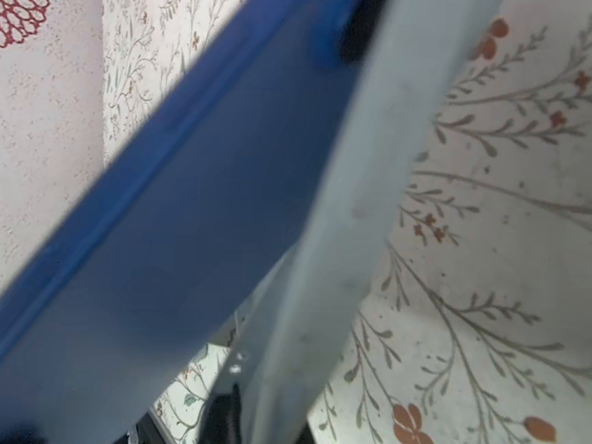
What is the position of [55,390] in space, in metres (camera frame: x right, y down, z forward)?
(-0.043, 0.027, 0.081)

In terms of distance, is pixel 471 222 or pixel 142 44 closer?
pixel 471 222

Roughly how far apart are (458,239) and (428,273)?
0.056ft

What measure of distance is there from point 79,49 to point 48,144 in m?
0.159

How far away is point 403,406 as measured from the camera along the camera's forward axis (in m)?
0.172

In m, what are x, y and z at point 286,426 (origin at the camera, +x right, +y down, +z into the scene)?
(-0.002, 0.026, 0.068)

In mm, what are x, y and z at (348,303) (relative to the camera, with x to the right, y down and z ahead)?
(7, 10, 63)

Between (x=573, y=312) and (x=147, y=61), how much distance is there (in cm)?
43.5

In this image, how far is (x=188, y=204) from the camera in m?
0.071

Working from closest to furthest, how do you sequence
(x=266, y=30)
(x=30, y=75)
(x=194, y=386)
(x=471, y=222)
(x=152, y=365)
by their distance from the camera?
(x=266, y=30), (x=152, y=365), (x=471, y=222), (x=194, y=386), (x=30, y=75)

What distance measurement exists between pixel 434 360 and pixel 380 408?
0.035 metres

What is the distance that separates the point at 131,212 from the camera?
0.064m

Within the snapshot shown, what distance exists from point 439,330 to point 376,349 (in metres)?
0.032

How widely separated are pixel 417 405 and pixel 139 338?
0.361ft

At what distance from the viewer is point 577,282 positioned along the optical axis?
4.70 inches

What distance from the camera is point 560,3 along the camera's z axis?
11.5 centimetres

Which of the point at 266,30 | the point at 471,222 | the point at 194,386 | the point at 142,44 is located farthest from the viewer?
the point at 142,44

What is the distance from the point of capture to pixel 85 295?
0.225 feet

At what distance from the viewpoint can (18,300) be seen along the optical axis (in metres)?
0.063

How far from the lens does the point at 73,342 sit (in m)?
0.074

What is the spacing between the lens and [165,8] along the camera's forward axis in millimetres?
389

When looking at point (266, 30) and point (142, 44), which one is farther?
point (142, 44)
